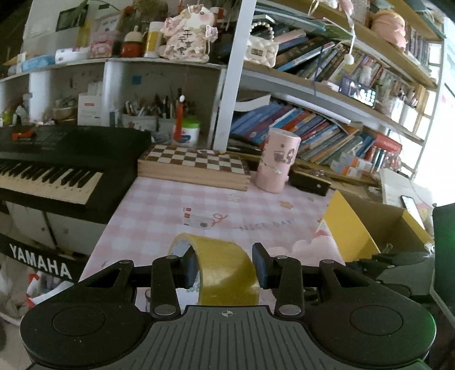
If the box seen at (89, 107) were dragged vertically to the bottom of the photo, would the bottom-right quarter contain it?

No

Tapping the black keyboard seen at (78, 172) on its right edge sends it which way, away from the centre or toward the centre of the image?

Away from the centre

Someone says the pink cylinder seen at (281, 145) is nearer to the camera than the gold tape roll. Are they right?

No

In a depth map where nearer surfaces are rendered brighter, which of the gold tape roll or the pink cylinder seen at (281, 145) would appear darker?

The pink cylinder

